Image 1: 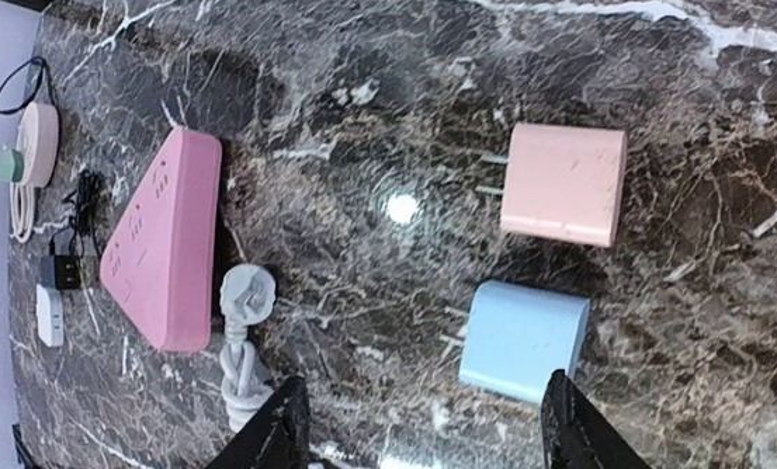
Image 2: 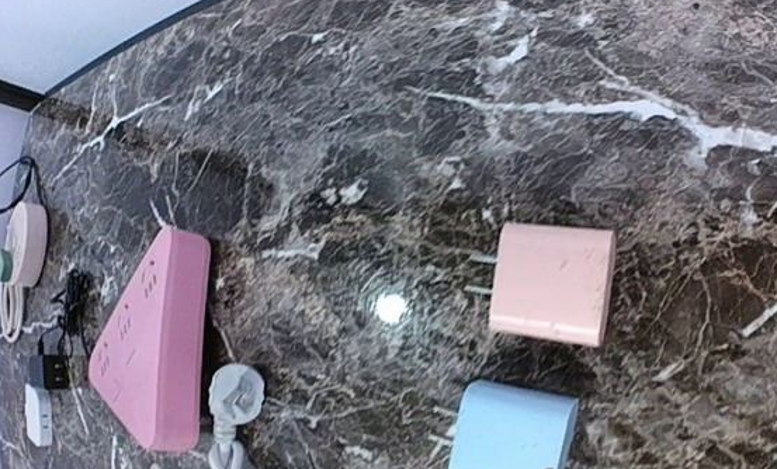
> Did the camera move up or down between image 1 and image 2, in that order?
Up.
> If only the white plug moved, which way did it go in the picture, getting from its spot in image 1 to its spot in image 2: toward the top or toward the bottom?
Toward the bottom.
